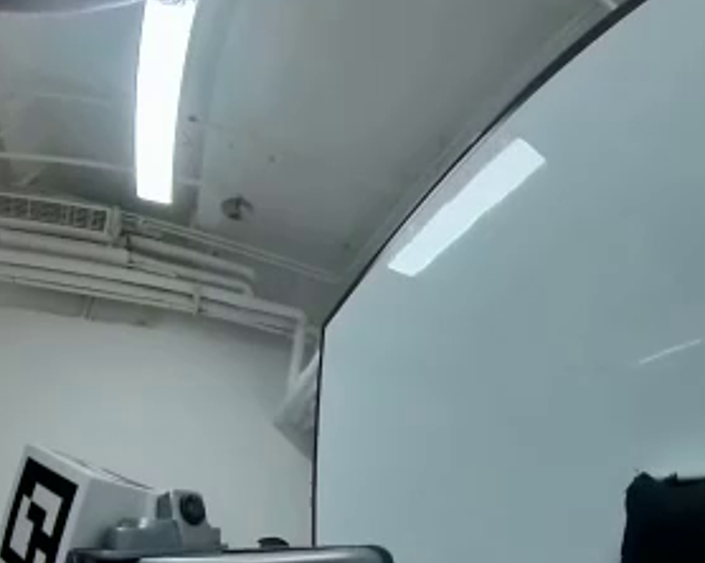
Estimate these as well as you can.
> Okay, how far behind pixel <478, 270> does pixel <171, 346> sit?
3.044 metres
> Quick check: how far is pixel <450, 280> from pixel <526, 95>?
0.272 metres
> distance camera pixel <490, 417>
0.334 metres
